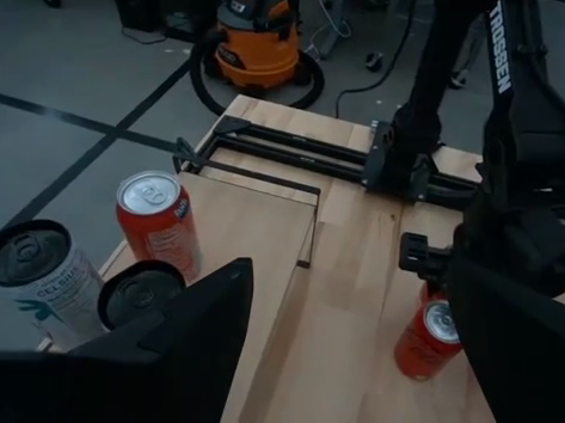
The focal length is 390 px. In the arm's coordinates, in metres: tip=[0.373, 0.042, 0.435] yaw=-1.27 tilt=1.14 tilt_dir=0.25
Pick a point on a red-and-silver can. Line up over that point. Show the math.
Red-and-silver can: at (428, 345)
Spot straight below the gripper: below the image
Gap right in the image ~ 0.150 m
Gap up in the image ~ 0.147 m
Image right, in the arm's axes = (cos(yaw), sin(yaw)) = (cos(-1.27), sin(-1.27)) = (0.296, -0.955)
Image up, in the arm's axes = (-sin(yaw), cos(yaw)) = (0.955, 0.296)
Move = gap right * image right + gap up * image up = 0.150 * (0.296, -0.955) + 0.147 * (0.955, 0.296) = (0.185, -0.100) m
New position = tip + move = (0.373, 0.042) + (0.185, -0.100) = (0.558, -0.058) m
Length of the move = sqrt(0.185**2 + (-0.100)**2) = 0.210 m
Lined up before moving (within 0.02 m)? 0.210 >= 0.02, so no
